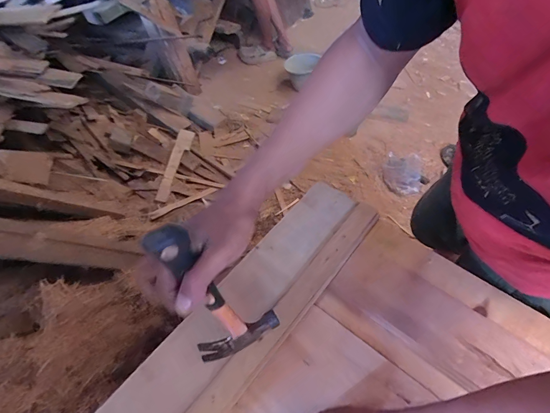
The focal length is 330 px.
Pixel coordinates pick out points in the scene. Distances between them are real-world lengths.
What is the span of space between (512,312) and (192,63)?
2.587 metres

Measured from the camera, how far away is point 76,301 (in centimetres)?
94.4

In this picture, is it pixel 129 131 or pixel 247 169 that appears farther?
pixel 129 131

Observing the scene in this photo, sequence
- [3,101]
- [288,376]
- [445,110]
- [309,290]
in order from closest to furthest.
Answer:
1. [288,376]
2. [309,290]
3. [3,101]
4. [445,110]

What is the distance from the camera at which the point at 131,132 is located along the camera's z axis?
197.5cm

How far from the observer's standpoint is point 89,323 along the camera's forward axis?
2.934 ft

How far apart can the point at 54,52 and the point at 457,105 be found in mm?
2376

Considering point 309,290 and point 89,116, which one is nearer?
point 309,290

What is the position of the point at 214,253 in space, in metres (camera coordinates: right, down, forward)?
(-0.051, 0.040, 0.284)

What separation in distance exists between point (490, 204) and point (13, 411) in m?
0.968

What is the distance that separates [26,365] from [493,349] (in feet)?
3.105

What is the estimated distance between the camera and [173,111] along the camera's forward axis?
204.5 cm

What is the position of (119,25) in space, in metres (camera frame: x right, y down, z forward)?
(-0.892, -1.042, 1.933)

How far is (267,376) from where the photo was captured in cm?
46.5

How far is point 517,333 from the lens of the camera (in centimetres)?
46.9

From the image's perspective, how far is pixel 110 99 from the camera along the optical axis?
2.100 meters

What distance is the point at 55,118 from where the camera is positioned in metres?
1.779

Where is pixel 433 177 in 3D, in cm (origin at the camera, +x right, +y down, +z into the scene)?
(89.5, -16.3, 179.8)

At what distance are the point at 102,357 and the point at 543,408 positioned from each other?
34.48 inches

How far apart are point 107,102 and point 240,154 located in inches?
34.67

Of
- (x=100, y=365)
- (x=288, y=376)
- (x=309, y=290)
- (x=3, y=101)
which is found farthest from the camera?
(x=3, y=101)

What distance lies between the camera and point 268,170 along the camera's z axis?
32.7 cm

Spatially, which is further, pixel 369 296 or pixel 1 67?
pixel 1 67
